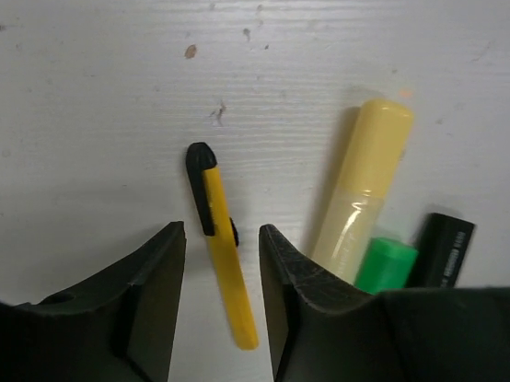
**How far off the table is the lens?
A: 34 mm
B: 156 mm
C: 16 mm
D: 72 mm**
B

